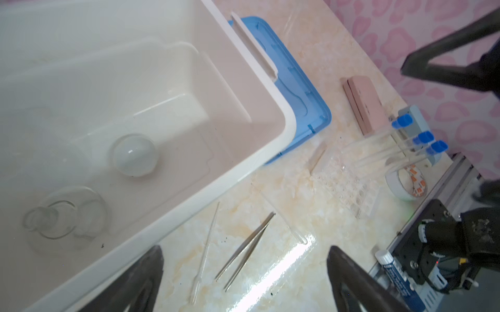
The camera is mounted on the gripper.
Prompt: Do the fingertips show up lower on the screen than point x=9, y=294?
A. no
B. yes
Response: A.

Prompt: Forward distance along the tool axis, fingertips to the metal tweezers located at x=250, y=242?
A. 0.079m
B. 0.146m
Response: B.

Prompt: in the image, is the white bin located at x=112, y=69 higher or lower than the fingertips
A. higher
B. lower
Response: A.

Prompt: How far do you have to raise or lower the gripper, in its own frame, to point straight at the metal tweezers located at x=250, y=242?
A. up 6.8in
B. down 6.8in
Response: B.

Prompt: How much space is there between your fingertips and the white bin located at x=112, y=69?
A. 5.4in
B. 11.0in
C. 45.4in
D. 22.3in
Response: B.

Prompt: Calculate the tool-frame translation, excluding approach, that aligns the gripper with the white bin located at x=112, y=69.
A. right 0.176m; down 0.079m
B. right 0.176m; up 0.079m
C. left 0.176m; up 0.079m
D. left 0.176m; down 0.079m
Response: C.

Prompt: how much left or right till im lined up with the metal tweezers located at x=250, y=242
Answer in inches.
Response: Right 0.6in

